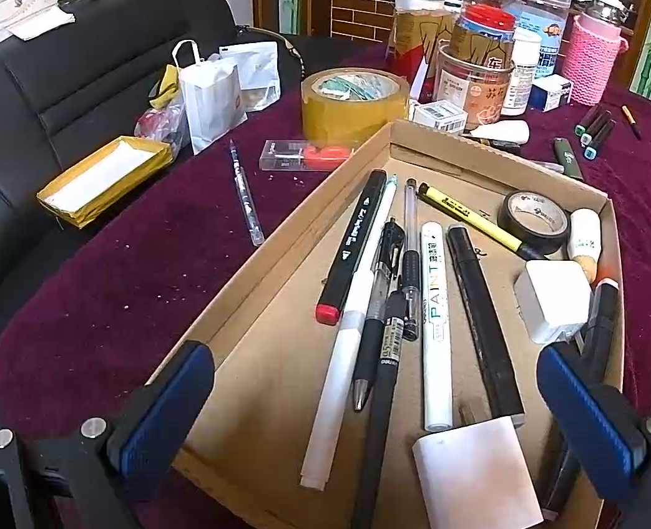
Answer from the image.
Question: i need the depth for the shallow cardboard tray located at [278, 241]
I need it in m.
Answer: 0.225 metres or so.

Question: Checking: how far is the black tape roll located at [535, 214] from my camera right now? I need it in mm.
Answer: Around 263 millimetres.

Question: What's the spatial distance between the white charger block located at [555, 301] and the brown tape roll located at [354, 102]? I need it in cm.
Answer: I'd say 23.0 centimetres.

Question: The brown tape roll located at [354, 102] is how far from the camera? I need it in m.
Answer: The brown tape roll located at [354, 102] sits about 0.312 metres away.

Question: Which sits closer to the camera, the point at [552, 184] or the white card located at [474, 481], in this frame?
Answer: Going with the white card located at [474, 481].

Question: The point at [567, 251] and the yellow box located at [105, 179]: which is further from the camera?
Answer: The yellow box located at [105, 179] is further.

